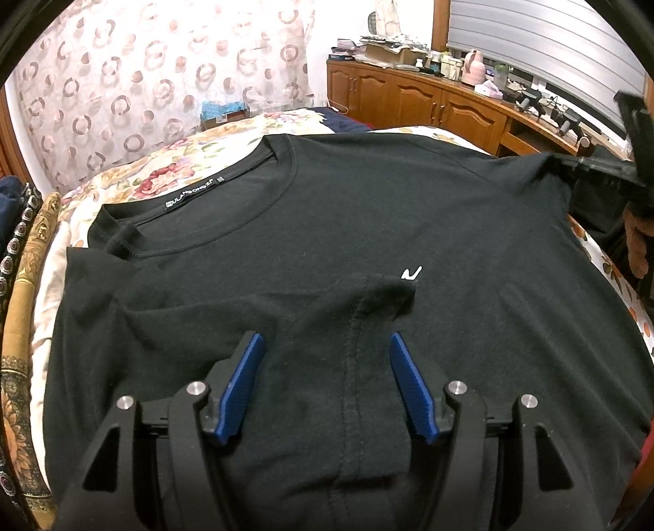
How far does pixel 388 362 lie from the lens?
11.8 cm

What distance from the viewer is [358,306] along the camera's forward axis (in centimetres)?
12.5

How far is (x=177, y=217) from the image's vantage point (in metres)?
0.192

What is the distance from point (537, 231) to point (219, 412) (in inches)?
10.61

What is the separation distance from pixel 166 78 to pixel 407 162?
186.7cm

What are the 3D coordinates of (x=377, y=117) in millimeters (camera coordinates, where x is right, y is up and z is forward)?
(345, 1021, 1565)

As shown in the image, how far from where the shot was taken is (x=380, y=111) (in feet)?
4.944

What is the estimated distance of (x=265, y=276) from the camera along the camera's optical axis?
0.156 m

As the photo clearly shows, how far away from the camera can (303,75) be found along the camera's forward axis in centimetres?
161.8

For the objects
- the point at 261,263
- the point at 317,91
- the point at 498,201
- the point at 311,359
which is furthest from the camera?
the point at 317,91

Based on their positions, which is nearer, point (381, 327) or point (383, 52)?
point (381, 327)

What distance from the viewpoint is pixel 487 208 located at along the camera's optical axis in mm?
199

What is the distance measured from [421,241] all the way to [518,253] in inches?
3.38

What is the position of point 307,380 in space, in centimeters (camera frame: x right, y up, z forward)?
(-0.9, -5.1, 10.7)

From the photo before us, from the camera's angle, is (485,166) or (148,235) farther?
(485,166)

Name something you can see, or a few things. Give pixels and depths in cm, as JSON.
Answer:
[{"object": "folded-in sleeve", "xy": [372, 348], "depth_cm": 12.0}, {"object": "black T-shirt", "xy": [330, 225], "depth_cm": 18.4}, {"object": "bed", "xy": [131, 184], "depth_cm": 80.4}]

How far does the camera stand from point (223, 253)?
16.8 centimetres

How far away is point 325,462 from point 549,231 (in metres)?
0.268
